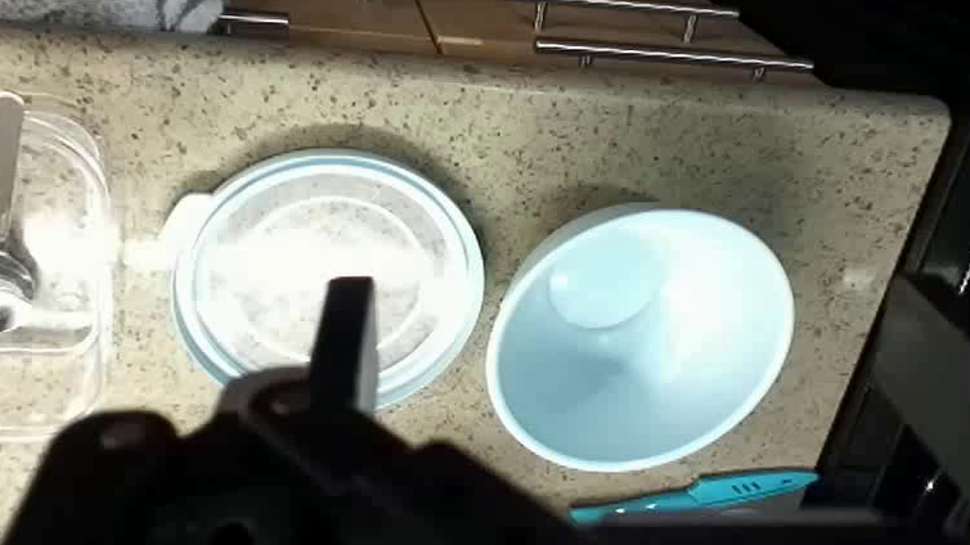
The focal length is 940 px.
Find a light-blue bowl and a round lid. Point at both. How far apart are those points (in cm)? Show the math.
Light-blue bowl: pixel (640, 338), depth ≈ 63.0 cm
Round lid: pixel (319, 216), depth ≈ 56.2 cm
Offset in the image plane ≈ 21.9 cm
Depth offset = 63.0 - 56.2 = 6.8 cm
Total distance = √(offset in the image plane² + depth offset²) = √(21.9² + 6.8²) = 22.9 cm
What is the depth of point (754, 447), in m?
0.717
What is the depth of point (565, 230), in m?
0.535
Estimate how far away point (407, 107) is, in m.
0.540
